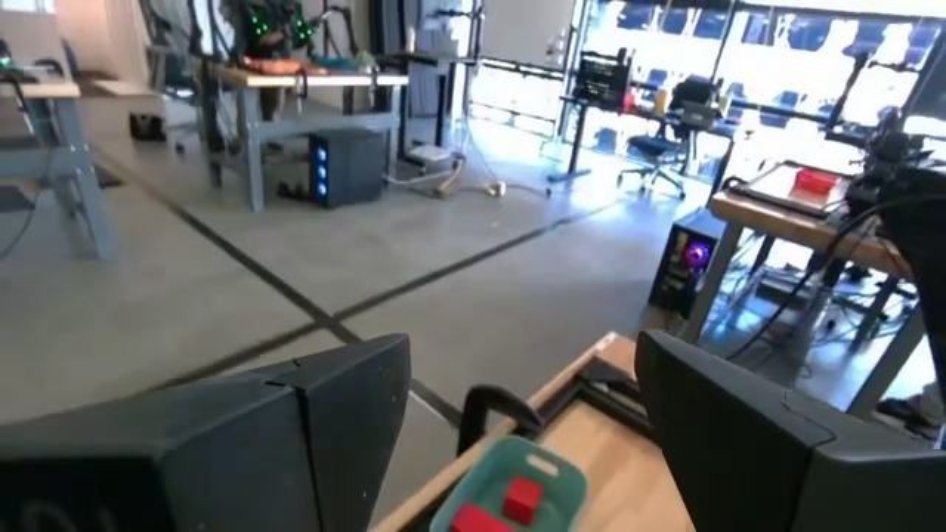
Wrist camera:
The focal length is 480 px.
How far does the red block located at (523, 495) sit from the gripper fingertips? 41.9 cm in a straight line.
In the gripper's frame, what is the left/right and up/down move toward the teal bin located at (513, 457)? You'd move 2.6 cm right and 30.0 cm down.
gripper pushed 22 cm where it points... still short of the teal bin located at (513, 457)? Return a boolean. True
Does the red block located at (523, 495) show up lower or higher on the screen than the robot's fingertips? In the image, the red block located at (523, 495) appears lower than the robot's fingertips.
